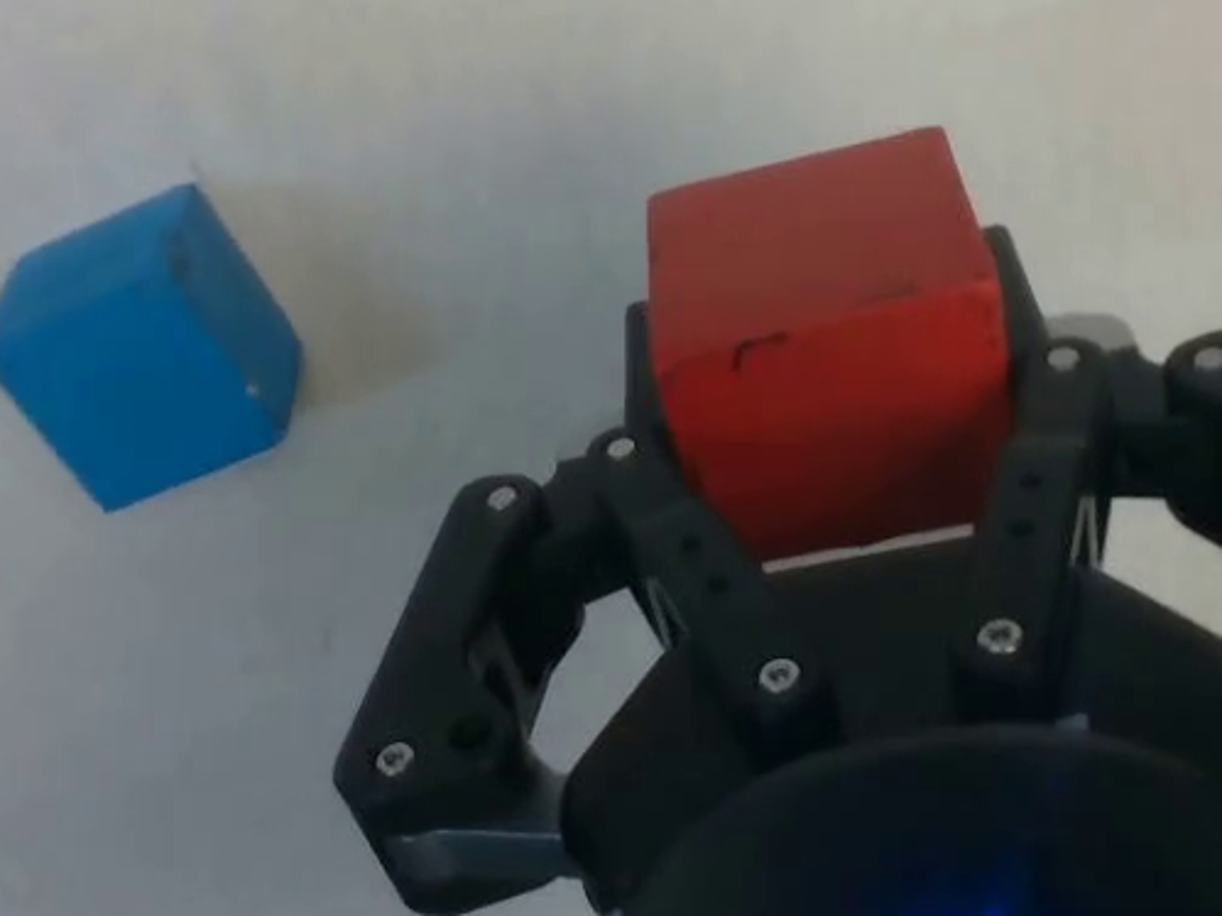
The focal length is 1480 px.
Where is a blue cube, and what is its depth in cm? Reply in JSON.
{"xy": [138, 346], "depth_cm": 33.2}
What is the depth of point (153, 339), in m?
0.332
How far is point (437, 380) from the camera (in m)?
0.399
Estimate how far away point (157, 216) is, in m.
0.352
